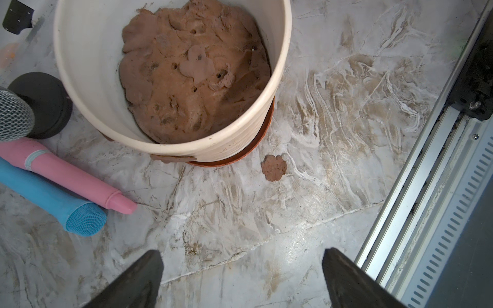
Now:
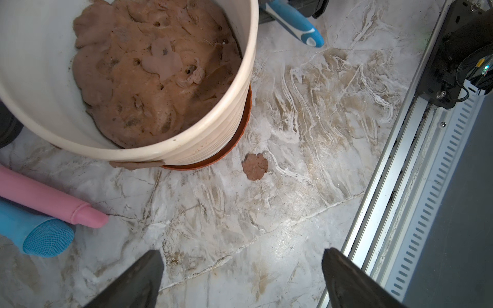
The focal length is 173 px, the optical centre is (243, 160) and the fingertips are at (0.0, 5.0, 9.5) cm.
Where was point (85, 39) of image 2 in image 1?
[131, 45]
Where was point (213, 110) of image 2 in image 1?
[246, 113]
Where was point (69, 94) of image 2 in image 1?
[115, 92]
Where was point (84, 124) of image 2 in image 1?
[126, 120]
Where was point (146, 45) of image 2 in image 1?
[183, 51]
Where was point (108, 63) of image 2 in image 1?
[149, 67]
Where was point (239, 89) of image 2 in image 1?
[269, 95]
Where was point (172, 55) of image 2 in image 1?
[206, 60]
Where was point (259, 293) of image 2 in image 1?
[271, 291]
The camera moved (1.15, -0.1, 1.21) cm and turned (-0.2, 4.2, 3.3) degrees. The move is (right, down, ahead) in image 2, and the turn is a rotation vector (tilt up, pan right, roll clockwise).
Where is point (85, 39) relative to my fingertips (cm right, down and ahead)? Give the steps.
Same point in image 1: (131, 45)
Lens distortion: small
Without the rotation = (131, 45) rotated by (0.2, -4.2, -3.3) degrees = (105, 45)
Parallax in x = 105 - 85 = 20 px
Pixels from centre = 105 - 243 = -138 px
Depth = (focal length * move right - pixels from centre * move ahead) / parallax = (173 * 1.15 - (-138) * 1.21) / 20 = (198.95 - (-166.98)) / 20 = 365.93 / 20 = 18.3 cm
Right of the camera ≈ -16.7 cm
Down from the camera ≈ -12.0 cm
Offset = (right, down, depth) - fingertips = (-16.7, -12.0, 18.3) - (0.0, 5.0, 9.5) = (-16.7, -17.0, 8.8) cm
If I closed now, would that point be between the fingertips? no
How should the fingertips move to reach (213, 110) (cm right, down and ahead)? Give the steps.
Same point in image 1: (246, 113)
Lens distortion: small
Without the rotation = (246, 113) rotated by (0.2, -4.2, -3.3) degrees = (231, 113)
Parallax in x = 231 - 213 = 18 px
Pixels from centre = 231 - 243 = -12 px
Depth = (focal length * move right - pixels from centre * move ahead) / parallax = (173 * 1.15 - (-12) * 1.21) / 18 = (198.95 - (-14.52)) / 18 = 213.47 / 18 = 11.9 cm
Right of the camera ≈ -2.1 cm
Down from the camera ≈ -3.2 cm
Offset = (right, down, depth) - fingertips = (-2.1, -3.2, 11.9) - (0.0, 5.0, 9.5) = (-2.1, -8.2, 2.4) cm
If I closed now, would that point be between the fingertips? no
